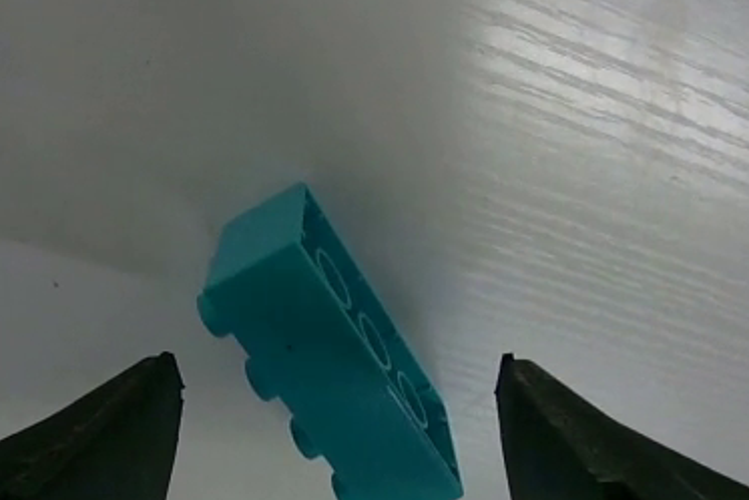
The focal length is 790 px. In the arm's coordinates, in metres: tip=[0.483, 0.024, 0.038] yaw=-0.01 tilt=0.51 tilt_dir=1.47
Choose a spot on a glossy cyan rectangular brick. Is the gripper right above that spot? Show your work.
Glossy cyan rectangular brick: pixel (330, 358)
Spot straight below the gripper: (335, 372)
Error right in the image: about 0.000 m
Error up in the image: about 0.006 m
Image right, in the arm's axes = (cos(yaw), sin(yaw)) = (cos(-0.01), sin(-0.01)) = (1.000, -0.010)
Image up, in the arm's axes = (-sin(yaw), cos(yaw)) = (0.010, 1.000)
Move = error right * image right + error up * image up = 0.000 * (1.000, -0.010) + 0.006 * (0.010, 1.000) = (0.000, 0.006) m
Goal = tip + move = (0.483, 0.024) + (0.000, 0.006) = (0.483, 0.030) m
Length of the move = sqrt(0.000^2 + 0.006^2) = 0.006 m
Lined up (within 0.02 m)? 0.006 < 0.02, so yes
